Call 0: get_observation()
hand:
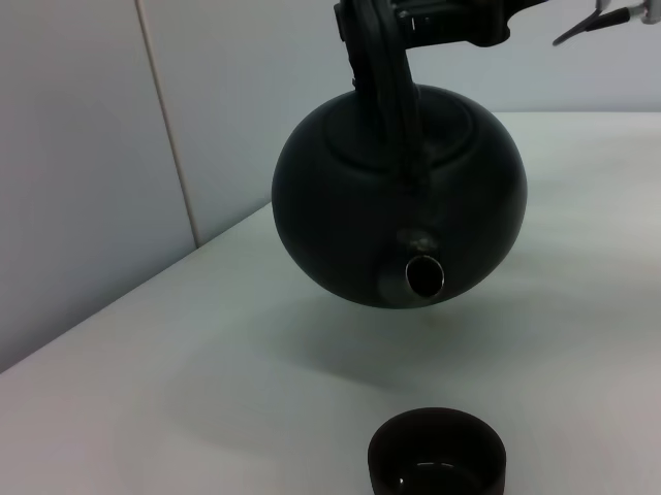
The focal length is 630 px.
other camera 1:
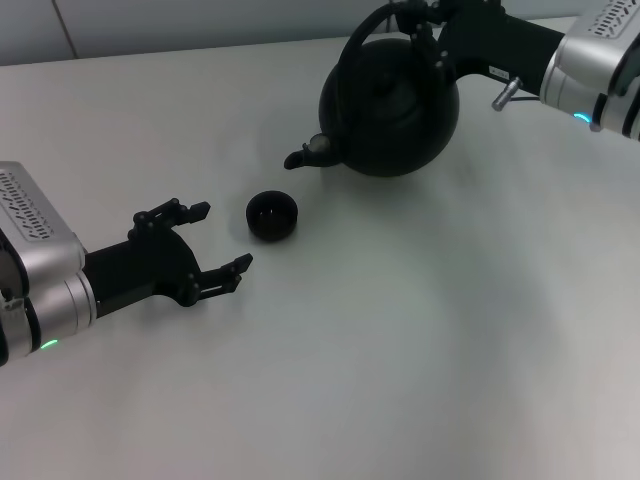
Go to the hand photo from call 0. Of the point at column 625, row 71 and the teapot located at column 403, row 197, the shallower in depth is the teapot located at column 403, row 197.
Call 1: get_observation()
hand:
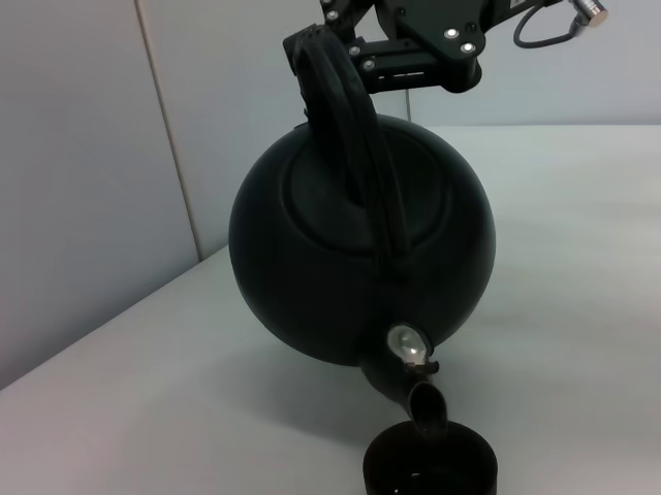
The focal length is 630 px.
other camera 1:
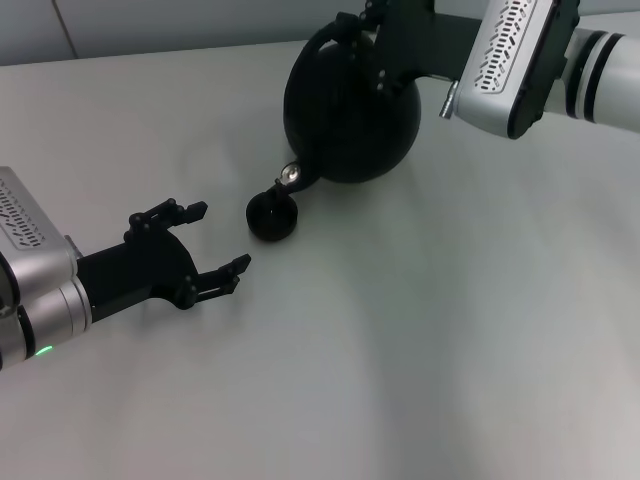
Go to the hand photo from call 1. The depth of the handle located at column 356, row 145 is 223 millimeters.
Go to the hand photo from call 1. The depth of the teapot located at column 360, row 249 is 247 millimeters.
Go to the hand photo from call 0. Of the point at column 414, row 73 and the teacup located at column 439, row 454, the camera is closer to the teacup located at column 439, row 454.
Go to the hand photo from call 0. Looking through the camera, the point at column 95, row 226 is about 444 millimeters away.
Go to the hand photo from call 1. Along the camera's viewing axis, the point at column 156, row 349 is 406 millimeters out.
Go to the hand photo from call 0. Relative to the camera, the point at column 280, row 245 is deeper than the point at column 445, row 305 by 116 millimeters.
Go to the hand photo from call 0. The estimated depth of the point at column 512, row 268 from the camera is 412 millimeters.
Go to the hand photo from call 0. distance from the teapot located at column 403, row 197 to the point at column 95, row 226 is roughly 269 millimeters
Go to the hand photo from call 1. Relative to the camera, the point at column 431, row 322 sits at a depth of 252 millimeters.
